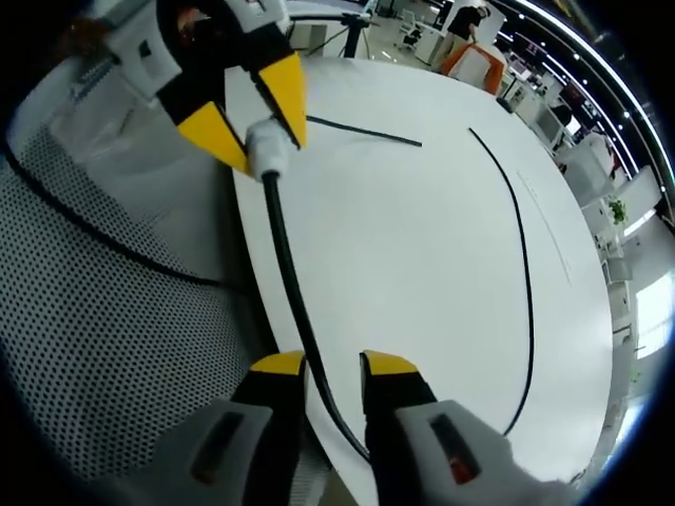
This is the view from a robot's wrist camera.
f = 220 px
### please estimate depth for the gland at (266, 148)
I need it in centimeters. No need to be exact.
9

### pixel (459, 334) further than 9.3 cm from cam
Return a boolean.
true

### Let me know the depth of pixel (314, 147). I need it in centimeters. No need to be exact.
26

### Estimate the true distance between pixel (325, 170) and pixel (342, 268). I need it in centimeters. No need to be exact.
12

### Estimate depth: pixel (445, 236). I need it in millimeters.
250

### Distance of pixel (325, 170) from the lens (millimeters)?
251

